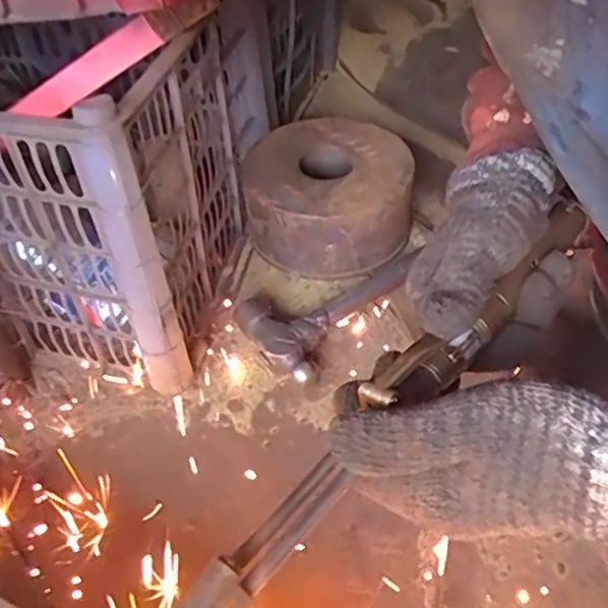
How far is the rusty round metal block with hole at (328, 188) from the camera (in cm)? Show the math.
Edge pixels: (241, 184), (413, 184)
Actual span ≈ 17.2 cm
Span in pixels = 413 − 241 = 172 px
Focal length ≈ 640 px
Distance = focal length × actual span ÷ span in pixels = 640 × 17.2 ÷ 172 = 64.0 cm
